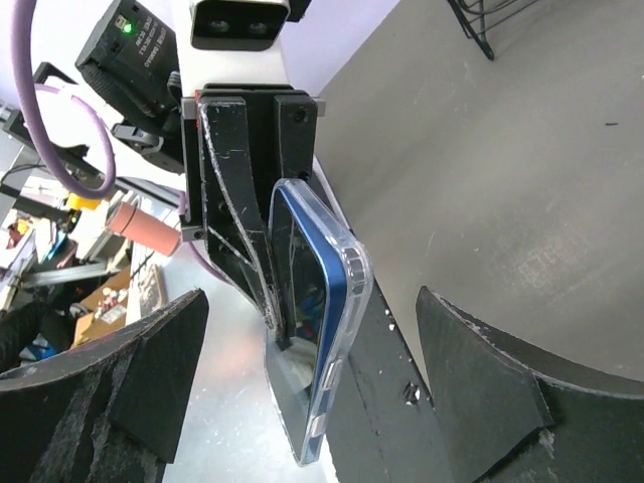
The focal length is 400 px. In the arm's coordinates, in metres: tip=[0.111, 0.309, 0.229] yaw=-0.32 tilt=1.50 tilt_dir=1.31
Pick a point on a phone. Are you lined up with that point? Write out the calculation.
Phone: pixel (323, 266)
Going straight down, the gripper lands at: (315, 300)
Error right in the picture ≈ 0.015 m
Error up in the picture ≈ 0.004 m
Picture right, in the arm's axes = (cos(yaw), sin(yaw)) = (cos(-0.32), sin(-0.32)) = (0.949, -0.315)
Picture up, in the arm's axes = (-sin(yaw), cos(yaw)) = (0.315, 0.949)
Move = error right × picture right + error up × picture up = 0.015 × (0.949, -0.315) + 0.004 × (0.315, 0.949) = (0.015, -0.001) m
New position = tip + move = (0.111, 0.309) + (0.015, -0.001) = (0.126, 0.308) m
Length of the move = √(0.015² + (-0.001)²) = 0.015 m
Lined up (within 0.02 m)? 0.015 < 0.02, so yes
